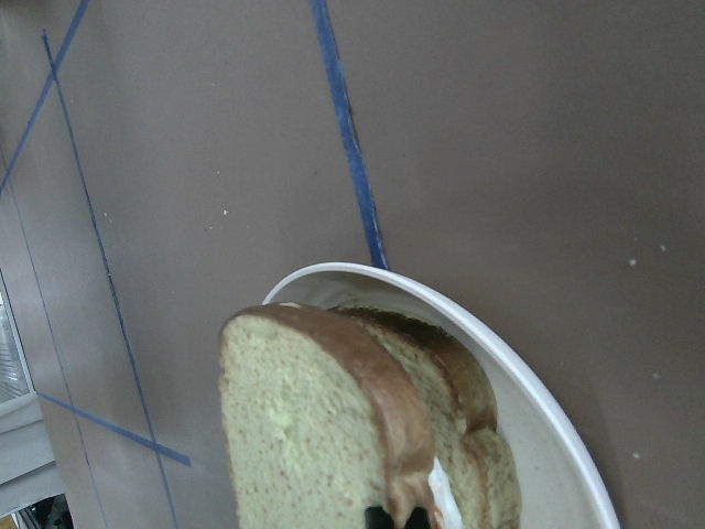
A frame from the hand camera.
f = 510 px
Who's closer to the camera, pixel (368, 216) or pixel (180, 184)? Pixel (368, 216).
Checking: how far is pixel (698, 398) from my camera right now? Around 5.5 in.
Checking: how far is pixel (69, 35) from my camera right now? Around 18.0 in.
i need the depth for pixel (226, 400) Around 8.1 in.
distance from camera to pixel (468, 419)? Around 6.8 in.
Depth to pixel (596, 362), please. Around 6.3 in.
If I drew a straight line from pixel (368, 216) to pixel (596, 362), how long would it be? Around 4.2 in.
